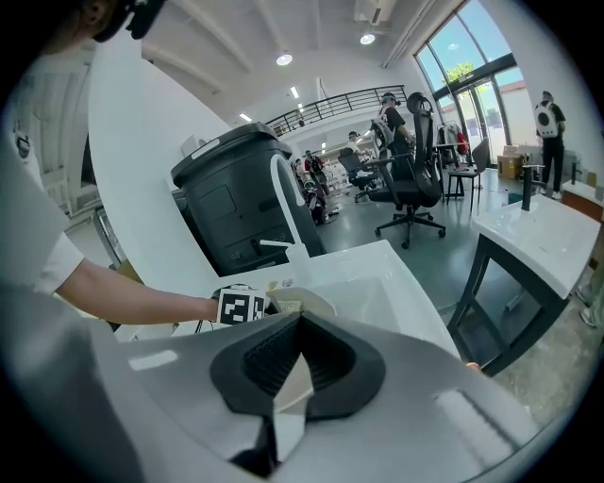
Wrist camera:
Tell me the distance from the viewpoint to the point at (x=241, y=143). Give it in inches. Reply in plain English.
The range from the camera to the point at (x=241, y=143) is 18.0in.
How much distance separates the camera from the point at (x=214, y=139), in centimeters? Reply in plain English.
The distance from the camera to the point at (x=214, y=139) is 38.9cm.
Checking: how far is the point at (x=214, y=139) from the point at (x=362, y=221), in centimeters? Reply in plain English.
The point at (x=362, y=221) lies at a distance from the point at (x=214, y=139) of about 185.1cm.
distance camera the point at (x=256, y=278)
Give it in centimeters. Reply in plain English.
Measured from the camera, the point at (x=256, y=278) is 48.9cm away.
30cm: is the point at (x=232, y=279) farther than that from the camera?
Yep
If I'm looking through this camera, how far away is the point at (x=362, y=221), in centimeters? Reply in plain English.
The point at (x=362, y=221) is at a depth of 184.7cm.
